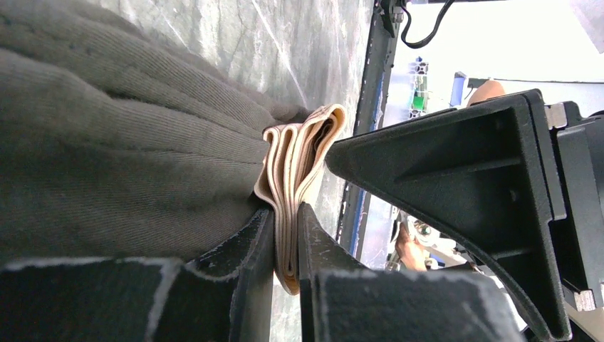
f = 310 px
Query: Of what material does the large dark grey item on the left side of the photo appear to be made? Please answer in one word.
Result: Fabric
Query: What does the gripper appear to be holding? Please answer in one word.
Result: Garment
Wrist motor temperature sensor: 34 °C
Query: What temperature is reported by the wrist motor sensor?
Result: The wrist motor sensor reports a temperature of 34 °C.
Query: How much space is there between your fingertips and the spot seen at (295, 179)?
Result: Approximately 2.4 cm
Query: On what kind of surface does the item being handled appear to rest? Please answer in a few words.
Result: A grey, marbled-looking tabletop
